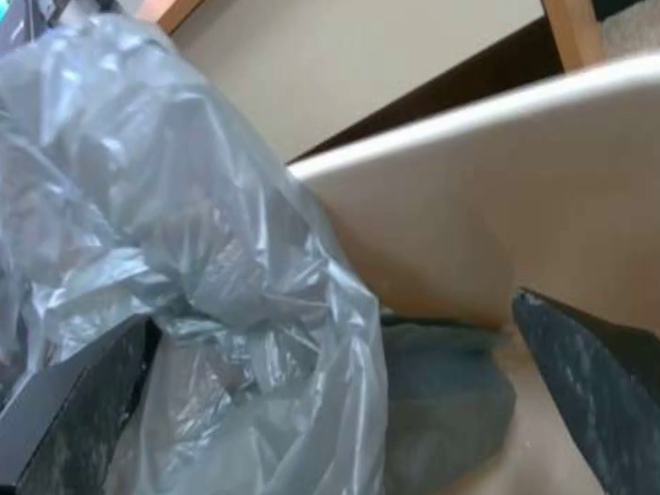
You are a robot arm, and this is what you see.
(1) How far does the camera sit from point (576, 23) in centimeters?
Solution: about 36.5 centimeters
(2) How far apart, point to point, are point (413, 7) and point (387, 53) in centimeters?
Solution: about 3.7 centimeters
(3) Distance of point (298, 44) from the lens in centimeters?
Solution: about 39.5 centimeters
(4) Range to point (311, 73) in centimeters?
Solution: about 41.1 centimeters
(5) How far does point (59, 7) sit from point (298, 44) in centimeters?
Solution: about 589.7 centimeters
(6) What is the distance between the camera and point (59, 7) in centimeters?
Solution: about 505.9 centimeters
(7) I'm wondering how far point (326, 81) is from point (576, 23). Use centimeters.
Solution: about 19.5 centimeters
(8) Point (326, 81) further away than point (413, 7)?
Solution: yes
